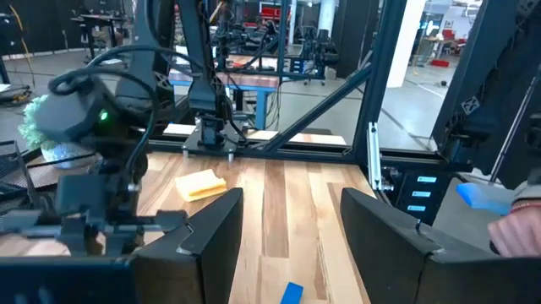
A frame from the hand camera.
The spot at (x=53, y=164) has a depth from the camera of 537mm.
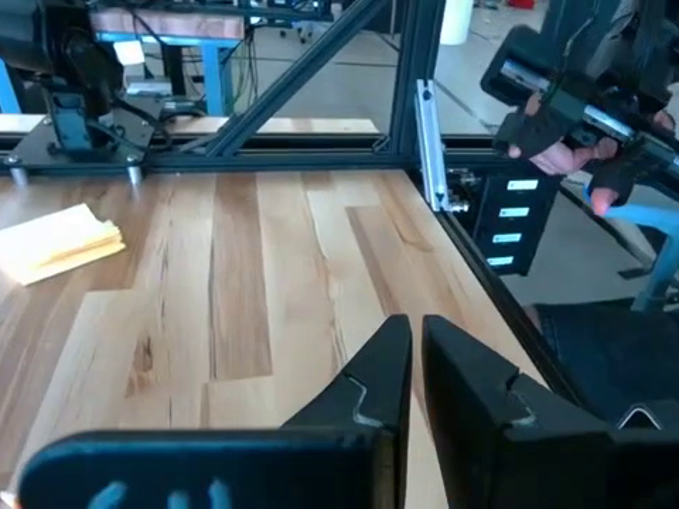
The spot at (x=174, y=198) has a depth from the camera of 494mm.
